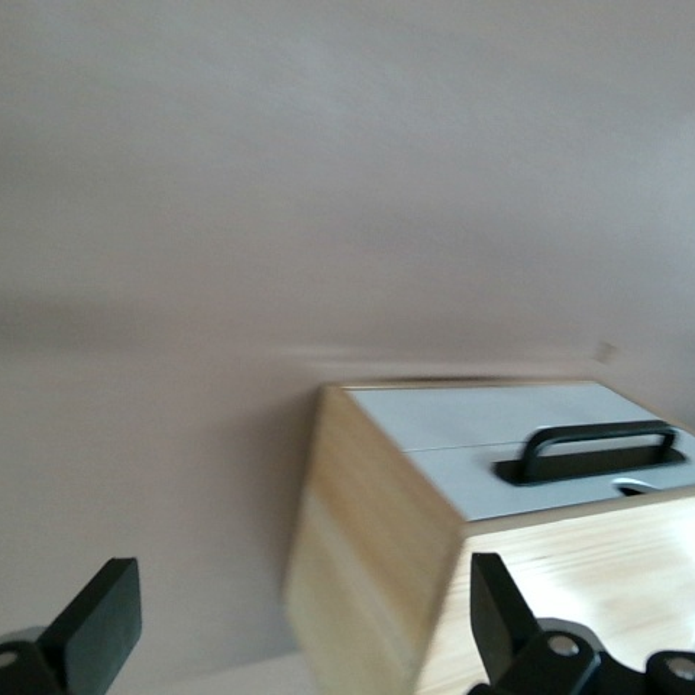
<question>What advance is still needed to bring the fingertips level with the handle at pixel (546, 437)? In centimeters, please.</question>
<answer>22.1 centimeters</answer>
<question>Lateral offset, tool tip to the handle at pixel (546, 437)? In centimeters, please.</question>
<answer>15.0 centimeters right</answer>
